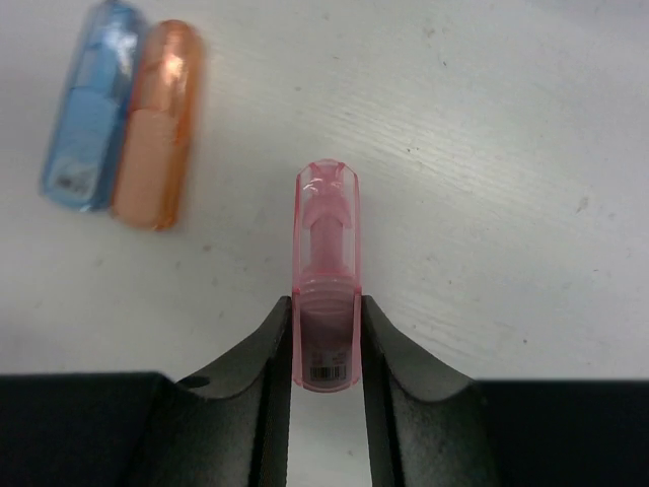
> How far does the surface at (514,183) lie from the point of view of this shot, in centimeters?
16.9 centimetres
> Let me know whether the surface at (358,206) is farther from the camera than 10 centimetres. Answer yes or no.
yes
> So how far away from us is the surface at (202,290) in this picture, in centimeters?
17.7 centimetres
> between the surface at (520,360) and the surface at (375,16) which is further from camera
the surface at (520,360)
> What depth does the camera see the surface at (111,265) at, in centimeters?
17.4 centimetres
